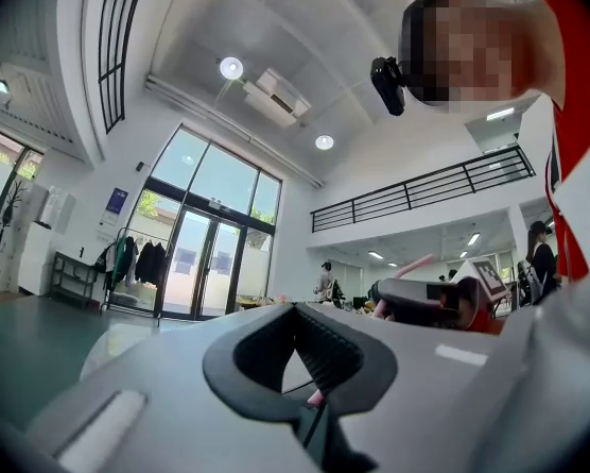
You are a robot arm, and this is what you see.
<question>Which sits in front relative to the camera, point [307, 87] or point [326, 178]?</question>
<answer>point [307, 87]</answer>
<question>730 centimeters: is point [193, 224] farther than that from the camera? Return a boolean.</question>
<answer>False</answer>
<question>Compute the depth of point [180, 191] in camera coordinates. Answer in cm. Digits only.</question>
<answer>296</answer>
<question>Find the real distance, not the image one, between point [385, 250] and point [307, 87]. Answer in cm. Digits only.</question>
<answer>567</answer>
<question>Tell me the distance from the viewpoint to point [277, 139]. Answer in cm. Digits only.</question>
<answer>467</answer>
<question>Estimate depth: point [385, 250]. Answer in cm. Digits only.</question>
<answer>522</answer>
